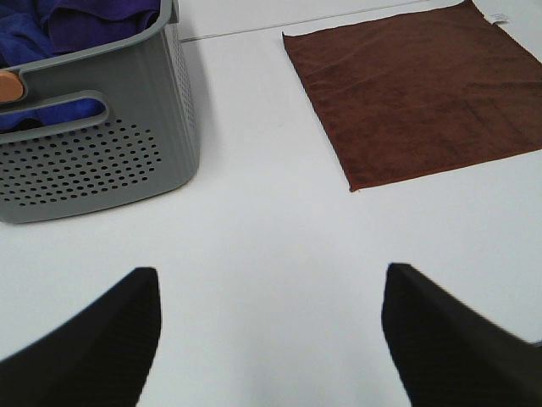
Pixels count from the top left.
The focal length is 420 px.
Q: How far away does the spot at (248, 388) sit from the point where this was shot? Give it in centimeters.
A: 34.0 centimeters.
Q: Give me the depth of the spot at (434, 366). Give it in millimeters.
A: 91 millimeters.
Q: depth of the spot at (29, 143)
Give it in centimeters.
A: 36.7 centimeters.
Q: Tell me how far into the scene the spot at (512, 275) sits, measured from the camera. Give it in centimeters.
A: 39.1 centimeters.
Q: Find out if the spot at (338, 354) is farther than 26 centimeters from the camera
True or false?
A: True.
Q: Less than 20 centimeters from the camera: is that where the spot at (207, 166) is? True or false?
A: False.
